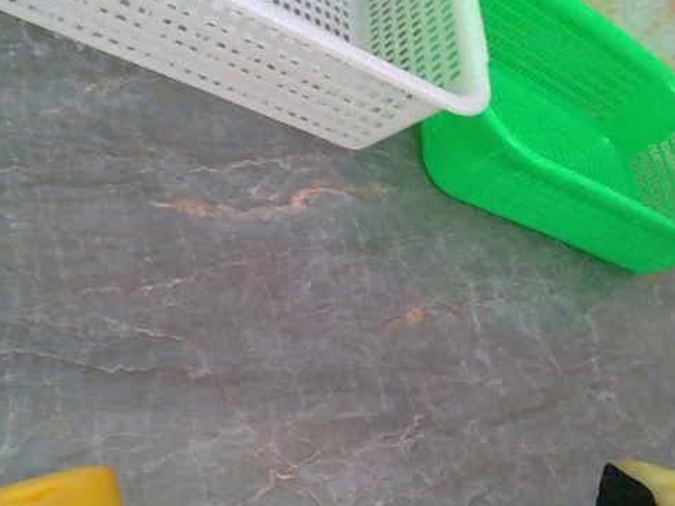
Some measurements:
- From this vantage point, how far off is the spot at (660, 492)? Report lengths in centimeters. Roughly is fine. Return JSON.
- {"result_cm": 7}
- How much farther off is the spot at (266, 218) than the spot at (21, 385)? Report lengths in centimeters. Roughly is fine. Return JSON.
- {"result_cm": 11}
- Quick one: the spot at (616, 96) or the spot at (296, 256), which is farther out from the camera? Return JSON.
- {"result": "spot at (616, 96)"}
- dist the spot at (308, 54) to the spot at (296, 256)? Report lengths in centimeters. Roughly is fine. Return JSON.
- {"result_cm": 12}
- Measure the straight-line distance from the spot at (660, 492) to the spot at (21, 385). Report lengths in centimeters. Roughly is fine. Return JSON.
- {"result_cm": 26}
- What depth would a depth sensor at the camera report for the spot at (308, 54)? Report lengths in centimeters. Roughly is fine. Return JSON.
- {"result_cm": 31}
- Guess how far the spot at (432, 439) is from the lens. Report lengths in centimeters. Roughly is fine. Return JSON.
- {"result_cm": 35}
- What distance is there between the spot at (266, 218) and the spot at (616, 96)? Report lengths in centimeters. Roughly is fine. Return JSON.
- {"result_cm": 48}
